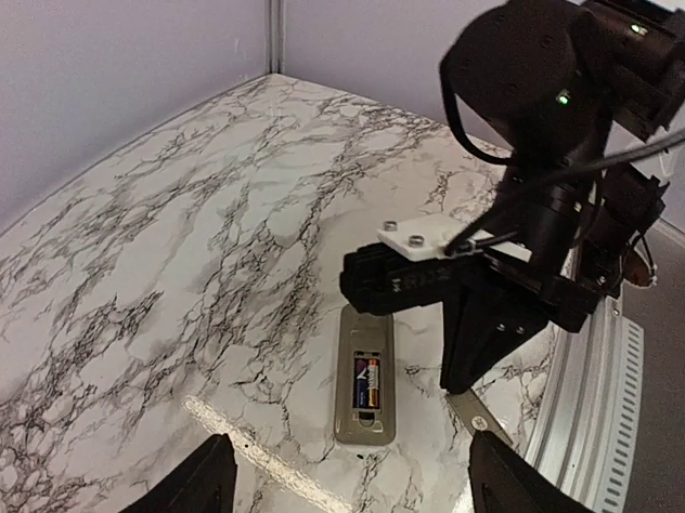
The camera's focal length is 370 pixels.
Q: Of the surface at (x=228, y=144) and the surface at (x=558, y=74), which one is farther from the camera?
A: the surface at (x=228, y=144)
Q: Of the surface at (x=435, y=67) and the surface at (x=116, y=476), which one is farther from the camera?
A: the surface at (x=435, y=67)
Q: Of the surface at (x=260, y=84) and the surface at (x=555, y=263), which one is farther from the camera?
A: the surface at (x=260, y=84)
